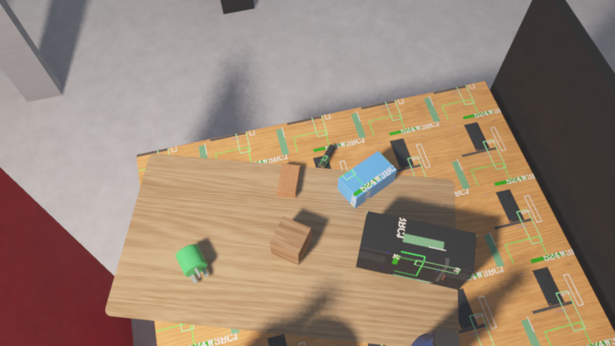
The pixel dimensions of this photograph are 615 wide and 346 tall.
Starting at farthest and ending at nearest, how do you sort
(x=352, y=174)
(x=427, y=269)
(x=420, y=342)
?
(x=352, y=174)
(x=427, y=269)
(x=420, y=342)

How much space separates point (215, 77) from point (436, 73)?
878mm

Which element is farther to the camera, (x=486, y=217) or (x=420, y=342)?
(x=486, y=217)

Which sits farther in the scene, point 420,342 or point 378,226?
point 378,226

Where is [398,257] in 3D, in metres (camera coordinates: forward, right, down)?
(0.857, 0.146, 0.136)

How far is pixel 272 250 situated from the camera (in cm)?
94.0

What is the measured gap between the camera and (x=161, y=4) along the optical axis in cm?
231.4

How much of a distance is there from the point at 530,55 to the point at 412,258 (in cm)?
46.9

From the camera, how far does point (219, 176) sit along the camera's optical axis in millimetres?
1033

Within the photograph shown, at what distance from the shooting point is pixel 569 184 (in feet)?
3.21

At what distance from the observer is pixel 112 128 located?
2007mm

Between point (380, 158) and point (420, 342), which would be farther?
point (380, 158)

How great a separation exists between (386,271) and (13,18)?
1531 millimetres

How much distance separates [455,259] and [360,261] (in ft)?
0.52

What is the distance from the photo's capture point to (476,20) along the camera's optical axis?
225.2cm

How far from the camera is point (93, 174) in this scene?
1911 millimetres

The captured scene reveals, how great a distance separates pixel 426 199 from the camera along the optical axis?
1.01 meters

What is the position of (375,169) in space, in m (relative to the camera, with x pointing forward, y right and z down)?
(0.985, 0.125, -0.006)

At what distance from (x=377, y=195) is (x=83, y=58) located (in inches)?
64.68

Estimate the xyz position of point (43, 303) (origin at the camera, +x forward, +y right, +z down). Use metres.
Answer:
(1.063, -0.526, 0.261)

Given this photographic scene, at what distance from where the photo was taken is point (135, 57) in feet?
7.13

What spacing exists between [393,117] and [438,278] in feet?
1.18

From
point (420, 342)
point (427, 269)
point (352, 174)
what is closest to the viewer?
point (420, 342)
